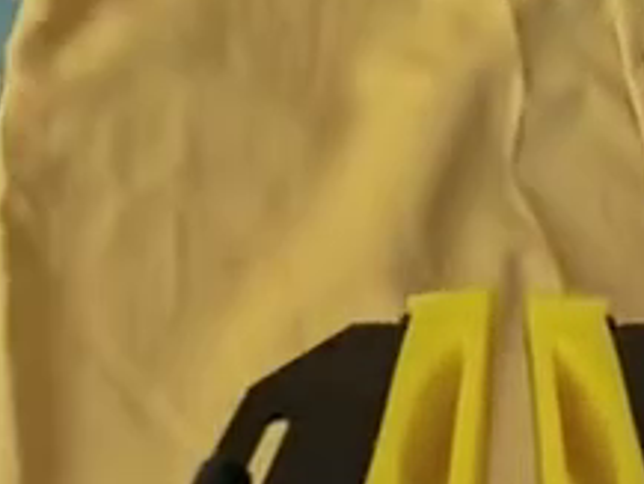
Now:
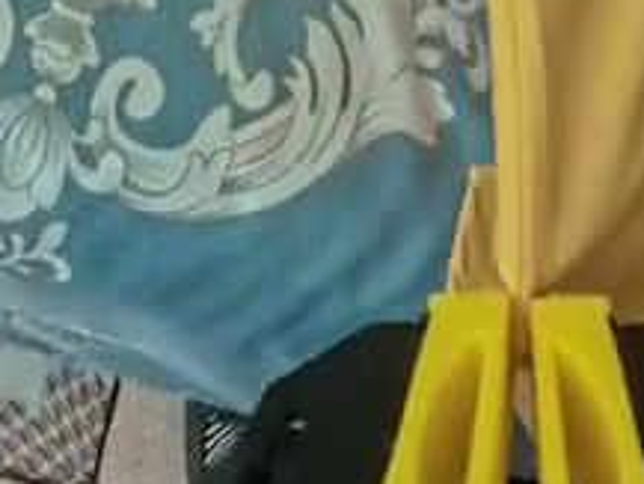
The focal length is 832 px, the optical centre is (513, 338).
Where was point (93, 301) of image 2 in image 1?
out of view
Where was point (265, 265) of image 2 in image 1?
out of view
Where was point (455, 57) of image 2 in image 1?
out of view
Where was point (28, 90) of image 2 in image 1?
out of view
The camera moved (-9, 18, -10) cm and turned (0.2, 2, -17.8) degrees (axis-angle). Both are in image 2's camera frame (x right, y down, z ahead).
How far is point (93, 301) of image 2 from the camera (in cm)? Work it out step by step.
In image 1: out of view, so can't triangulate
Depth ≈ 29.2 cm
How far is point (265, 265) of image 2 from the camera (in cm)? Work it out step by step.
In image 1: out of view, so can't triangulate
Depth ≈ 29.9 cm
